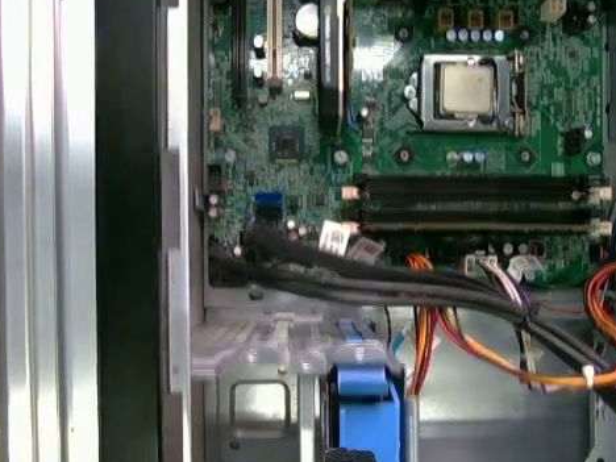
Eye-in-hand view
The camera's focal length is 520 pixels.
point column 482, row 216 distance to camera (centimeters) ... 30.7
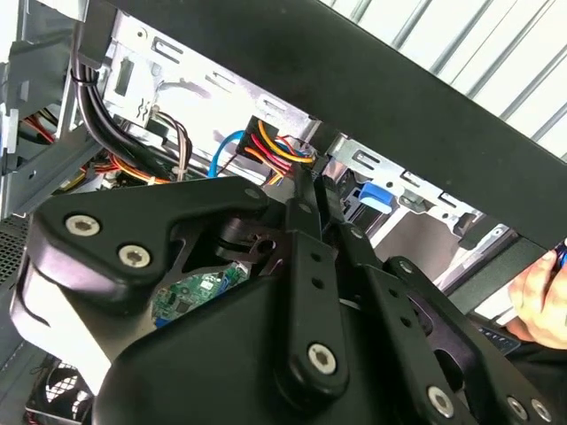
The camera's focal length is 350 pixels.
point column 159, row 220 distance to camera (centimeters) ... 8.3
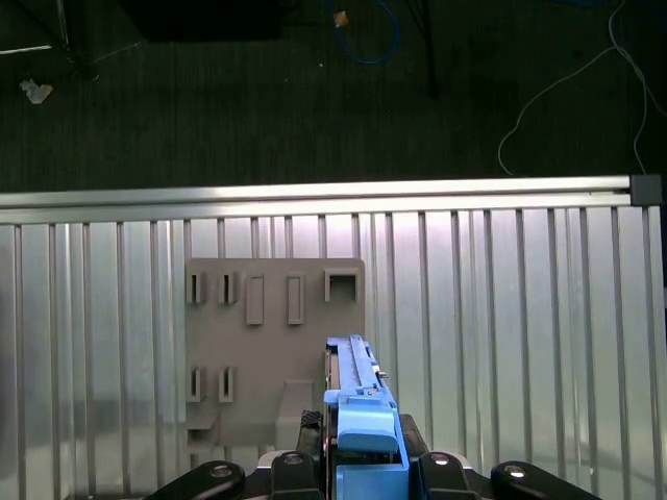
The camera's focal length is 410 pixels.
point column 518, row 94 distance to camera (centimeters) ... 133.6
